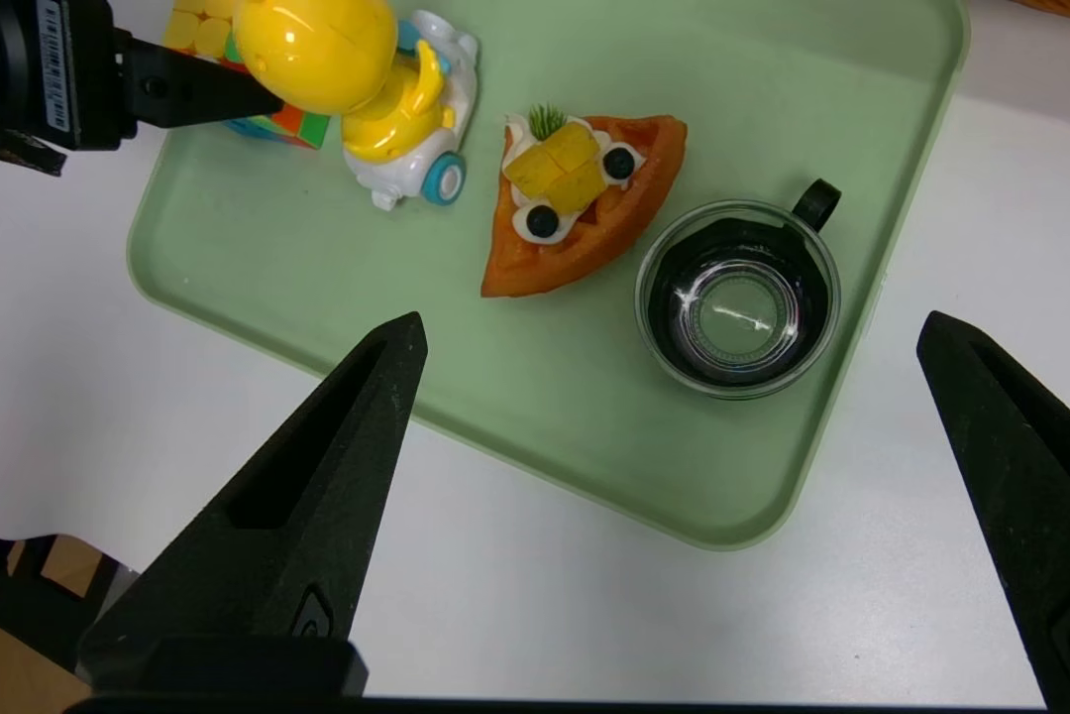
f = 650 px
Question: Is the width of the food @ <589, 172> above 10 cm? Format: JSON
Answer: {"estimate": false}

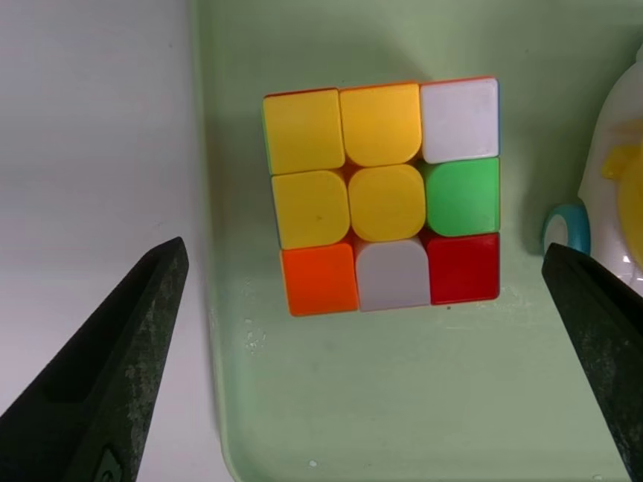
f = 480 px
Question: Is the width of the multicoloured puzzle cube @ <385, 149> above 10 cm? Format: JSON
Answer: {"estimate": false}

